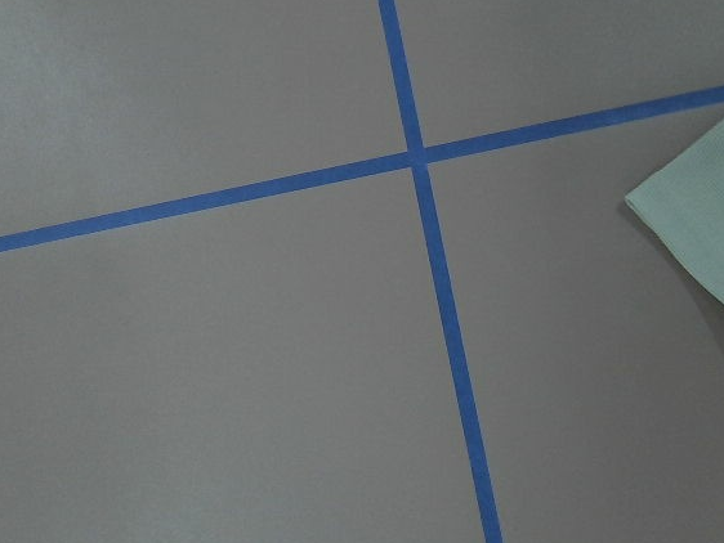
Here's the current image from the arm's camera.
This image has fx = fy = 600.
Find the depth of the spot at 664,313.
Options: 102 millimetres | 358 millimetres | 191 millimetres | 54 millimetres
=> 358 millimetres
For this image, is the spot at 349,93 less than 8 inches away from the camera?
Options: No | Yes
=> No
